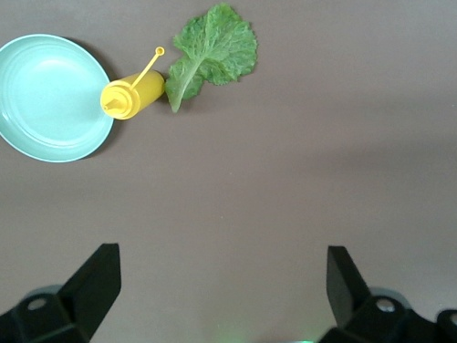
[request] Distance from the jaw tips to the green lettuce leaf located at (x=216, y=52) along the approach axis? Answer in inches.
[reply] 14.9 inches
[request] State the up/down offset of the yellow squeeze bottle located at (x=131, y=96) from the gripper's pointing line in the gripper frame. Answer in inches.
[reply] up: 2.5 inches
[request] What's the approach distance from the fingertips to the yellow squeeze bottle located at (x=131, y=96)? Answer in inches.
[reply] 10.4 inches
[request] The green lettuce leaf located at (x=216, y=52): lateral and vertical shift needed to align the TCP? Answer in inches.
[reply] left: 1.4 inches and up: 4.9 inches
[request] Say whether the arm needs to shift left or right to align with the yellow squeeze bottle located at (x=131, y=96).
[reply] left
